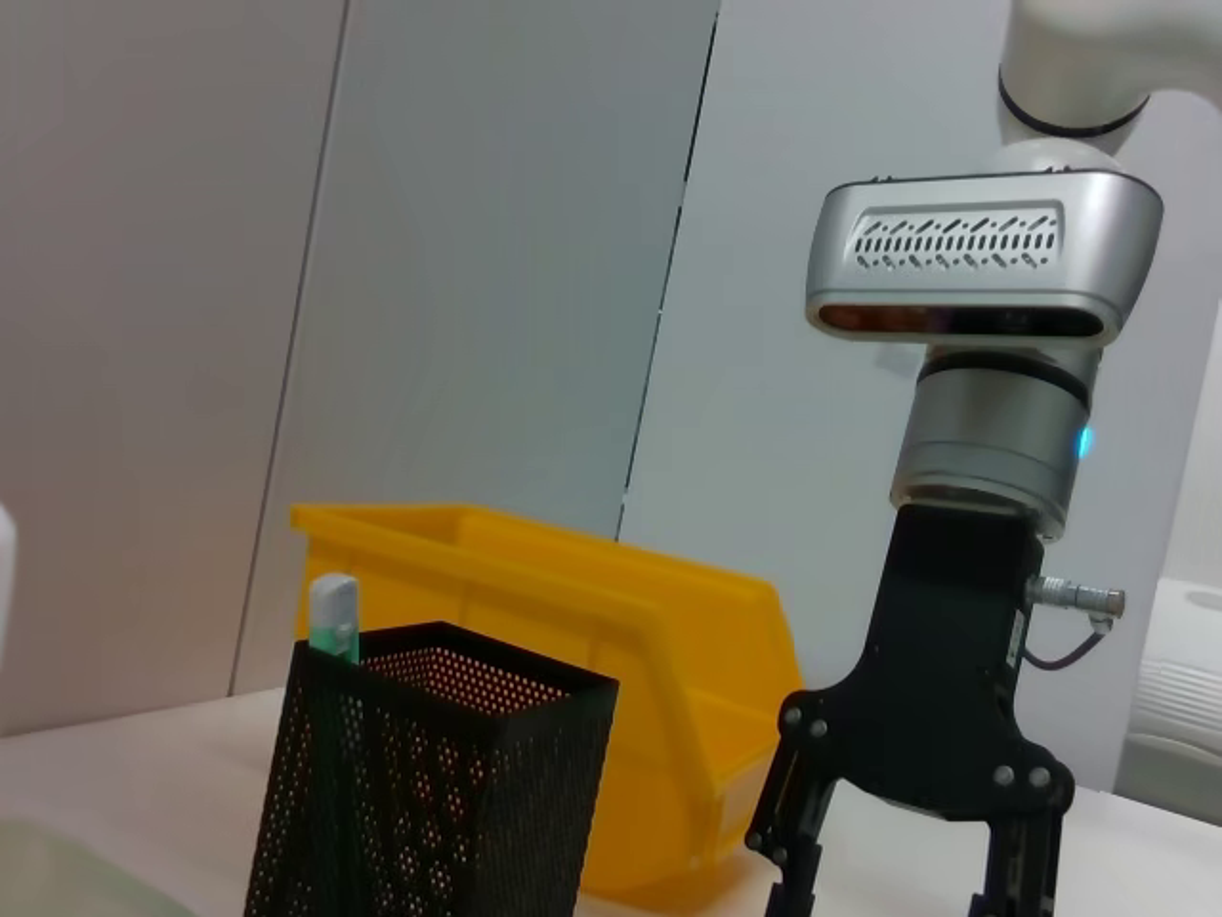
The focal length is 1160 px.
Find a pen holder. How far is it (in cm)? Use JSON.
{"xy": [440, 763], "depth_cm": 30.9}
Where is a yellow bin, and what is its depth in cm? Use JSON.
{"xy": [694, 640], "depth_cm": 57.2}
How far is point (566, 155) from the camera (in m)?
0.807
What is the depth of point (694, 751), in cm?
43.6
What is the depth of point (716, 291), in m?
0.949
